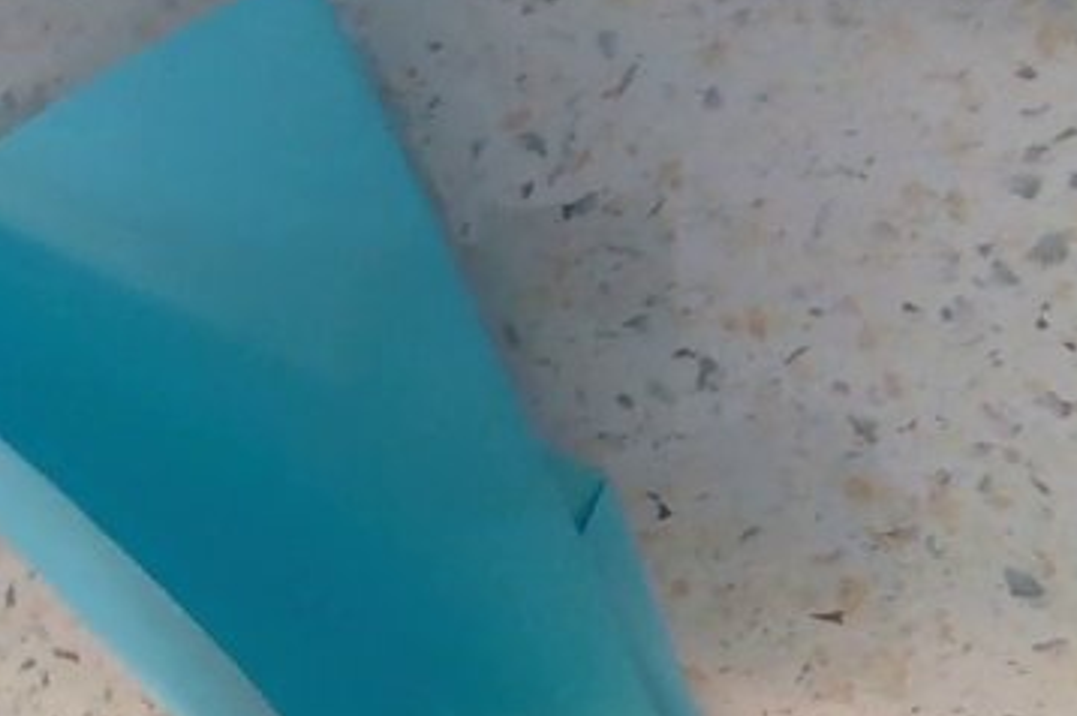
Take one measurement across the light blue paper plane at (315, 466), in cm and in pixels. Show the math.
Actual size ~ 5.6 cm
Endpoints: (113, 644), (481, 320)
Apparent size = sqrt((481 - 113)**2 + (644 - 320)**2) = 490 px
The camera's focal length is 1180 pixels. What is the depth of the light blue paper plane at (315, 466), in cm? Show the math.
Distance from the camera = focal length * actual size / apparent size = 1180 * 5.6 / 490 = 13.5 cm
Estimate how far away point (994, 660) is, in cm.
12.4
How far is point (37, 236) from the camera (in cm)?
12.9
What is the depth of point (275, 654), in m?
0.129
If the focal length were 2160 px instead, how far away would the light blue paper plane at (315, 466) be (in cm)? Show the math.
Distance from the camera = focal length * actual size / apparent size = 2160 * 5.6 / 490 = 24.7 cm
